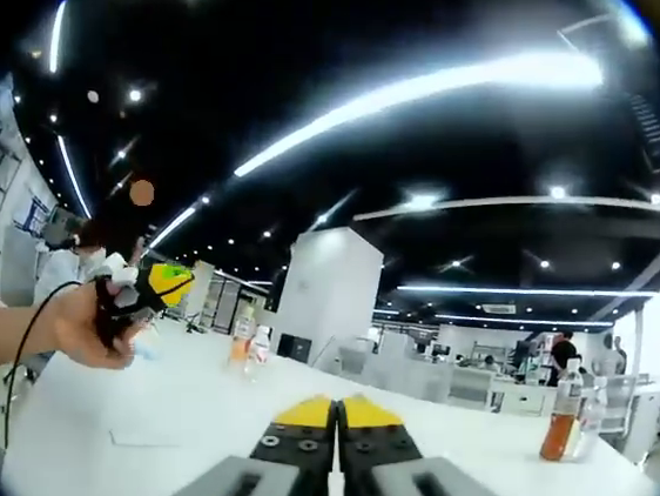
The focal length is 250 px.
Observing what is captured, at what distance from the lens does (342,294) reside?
122.52 inches

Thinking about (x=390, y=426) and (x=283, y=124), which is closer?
(x=390, y=426)

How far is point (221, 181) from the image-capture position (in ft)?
11.382

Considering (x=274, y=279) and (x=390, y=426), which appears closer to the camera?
(x=390, y=426)

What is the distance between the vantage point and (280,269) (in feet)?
16.440

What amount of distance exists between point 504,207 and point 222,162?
3.851 metres

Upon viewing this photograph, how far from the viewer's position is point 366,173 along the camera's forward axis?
2862 mm

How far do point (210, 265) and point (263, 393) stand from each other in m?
5.386

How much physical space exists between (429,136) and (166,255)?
602.5 centimetres

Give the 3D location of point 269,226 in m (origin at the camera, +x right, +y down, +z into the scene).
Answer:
(-1.098, -0.408, 4.416)

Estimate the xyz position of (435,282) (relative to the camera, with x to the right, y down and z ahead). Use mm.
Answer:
(2162, 678, 4731)

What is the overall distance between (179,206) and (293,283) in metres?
2.982

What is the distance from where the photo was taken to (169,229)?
460.9 centimetres

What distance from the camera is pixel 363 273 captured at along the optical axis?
3.454m

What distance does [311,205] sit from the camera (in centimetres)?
363.9

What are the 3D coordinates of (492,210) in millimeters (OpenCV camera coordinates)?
(2168, -558, 2786)

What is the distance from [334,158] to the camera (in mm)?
2775

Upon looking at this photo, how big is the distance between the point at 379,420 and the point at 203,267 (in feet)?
18.809

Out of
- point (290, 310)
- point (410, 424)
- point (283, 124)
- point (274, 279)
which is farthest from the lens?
point (274, 279)

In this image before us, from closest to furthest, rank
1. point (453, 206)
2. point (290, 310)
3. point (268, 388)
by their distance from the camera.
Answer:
point (268, 388) → point (453, 206) → point (290, 310)

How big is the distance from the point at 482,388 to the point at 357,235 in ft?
8.169

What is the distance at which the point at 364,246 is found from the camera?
353.2 centimetres
